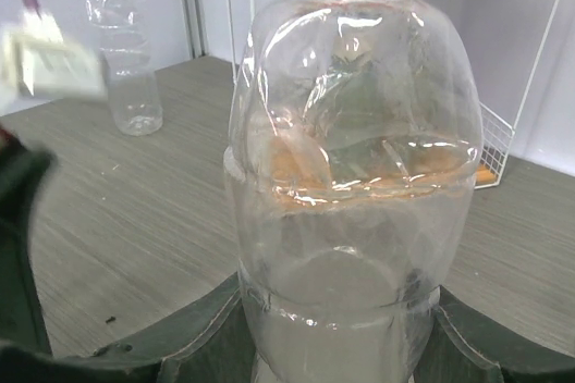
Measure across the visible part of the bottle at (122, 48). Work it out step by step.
Physical size ≈ 5.5 cm
Opposite edges: (102, 53), (148, 42)
Apparent size = √((148 - 102)² + (53 - 42)²) = 47 px
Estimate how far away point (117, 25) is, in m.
0.50
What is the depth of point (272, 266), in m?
0.11
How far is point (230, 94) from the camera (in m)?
0.72
